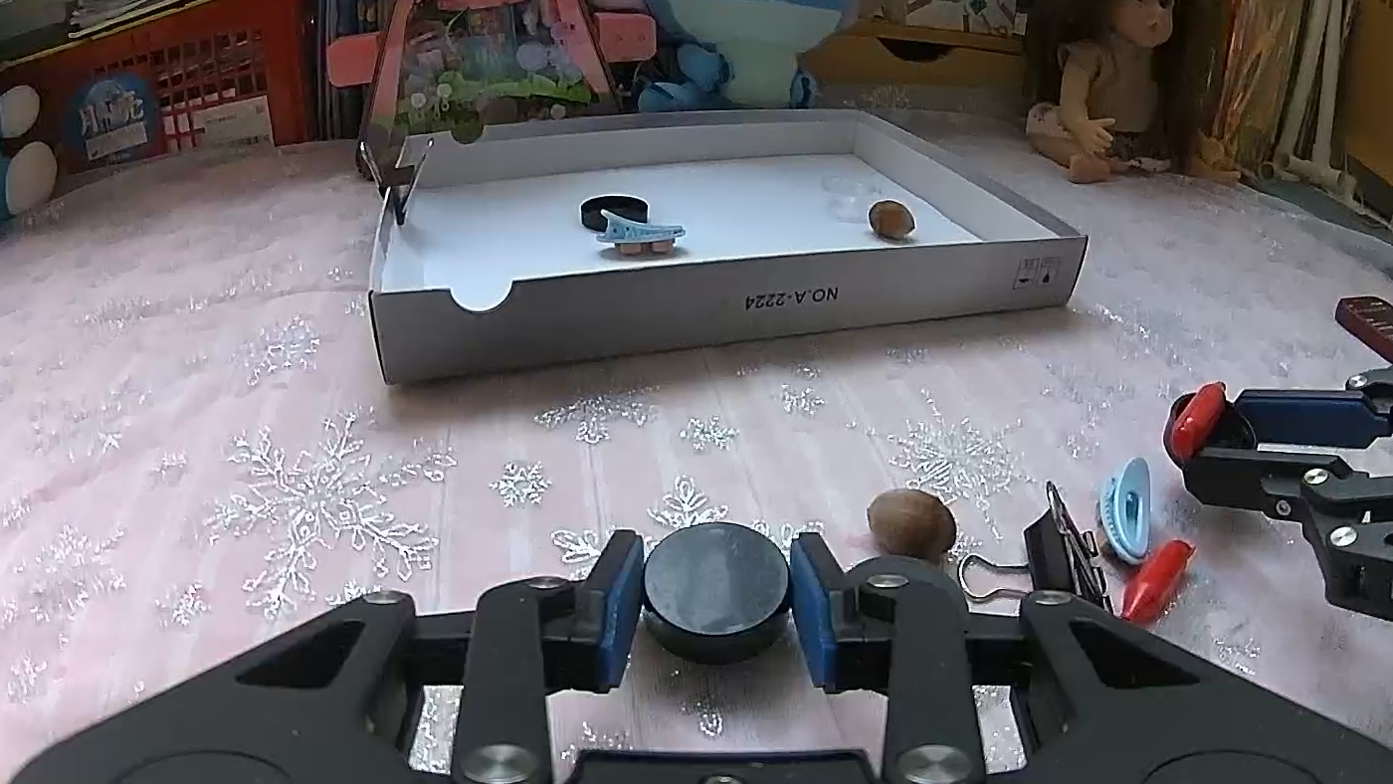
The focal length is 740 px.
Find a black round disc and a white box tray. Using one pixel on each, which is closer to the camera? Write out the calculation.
Black round disc: at (717, 590), depth ≈ 14.4 cm
White box tray: at (727, 311), depth ≈ 26.5 cm
Depths: 14.4 < 26.5
Closer: black round disc
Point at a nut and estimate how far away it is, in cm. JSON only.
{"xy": [911, 522], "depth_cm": 18.6}
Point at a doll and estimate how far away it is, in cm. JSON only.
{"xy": [1125, 63], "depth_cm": 53.3}
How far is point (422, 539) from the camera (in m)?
0.186
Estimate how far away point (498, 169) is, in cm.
42.5
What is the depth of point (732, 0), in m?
0.445
